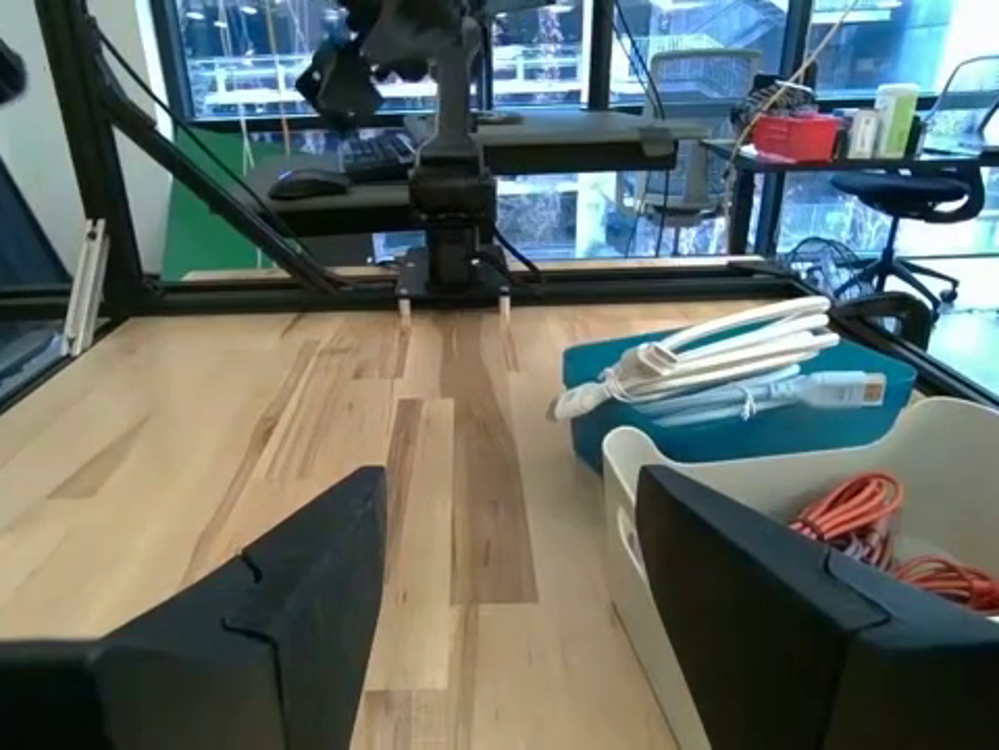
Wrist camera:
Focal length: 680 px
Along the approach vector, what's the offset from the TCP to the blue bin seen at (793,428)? 22.3 cm in the pointing direction.
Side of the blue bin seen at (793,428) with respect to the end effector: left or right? right
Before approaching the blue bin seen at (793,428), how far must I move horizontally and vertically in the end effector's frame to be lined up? It's 16.3 cm to the right and 9.3 cm down.
